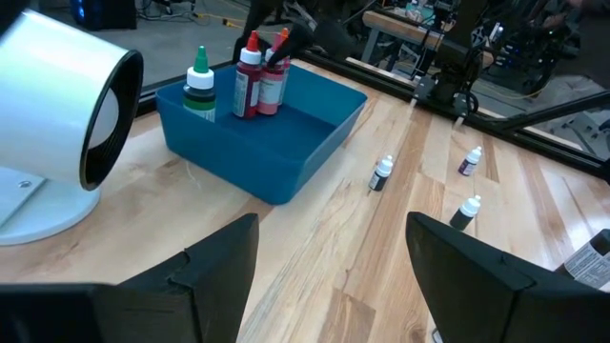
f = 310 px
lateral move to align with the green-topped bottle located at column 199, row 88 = left: 12.4 centimeters
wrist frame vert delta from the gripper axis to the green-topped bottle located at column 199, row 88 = up: 3.0 centimeters
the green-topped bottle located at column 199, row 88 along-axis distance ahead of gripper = 24.0 centimeters
